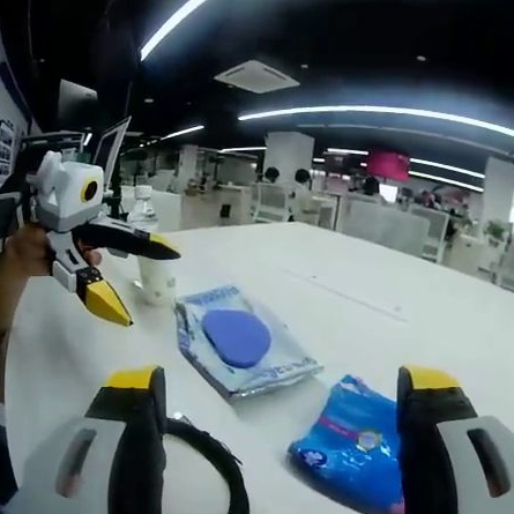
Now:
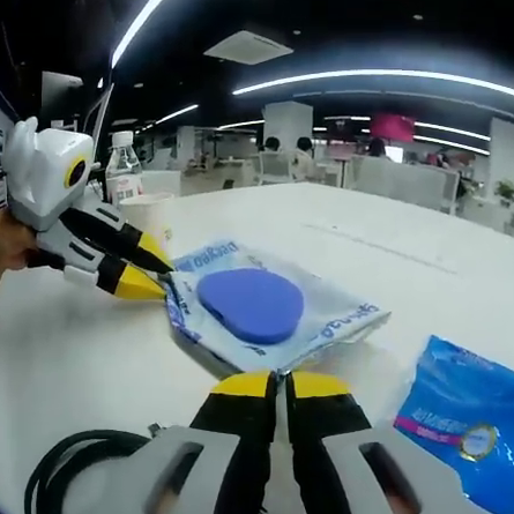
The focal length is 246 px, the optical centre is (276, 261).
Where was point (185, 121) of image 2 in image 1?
[189, 140]
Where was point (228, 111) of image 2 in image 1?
[231, 135]
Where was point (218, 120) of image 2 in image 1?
[222, 143]
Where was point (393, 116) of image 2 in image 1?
[390, 152]
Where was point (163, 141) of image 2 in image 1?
[166, 157]
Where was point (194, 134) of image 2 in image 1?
[197, 154]
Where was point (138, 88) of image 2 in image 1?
[147, 103]
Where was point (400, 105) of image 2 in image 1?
[398, 141]
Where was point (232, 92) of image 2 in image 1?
[238, 118]
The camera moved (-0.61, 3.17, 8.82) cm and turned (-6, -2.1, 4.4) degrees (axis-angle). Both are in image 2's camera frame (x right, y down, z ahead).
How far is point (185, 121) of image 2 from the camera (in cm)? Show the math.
In image 1: (189, 140)
Lens distortion: too large to triangulate
Estimated depth ≈ 429.8 cm
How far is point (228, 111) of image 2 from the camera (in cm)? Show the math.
In image 1: (231, 135)
Lens distortion: too large to triangulate
Estimated depth ≈ 424.0 cm
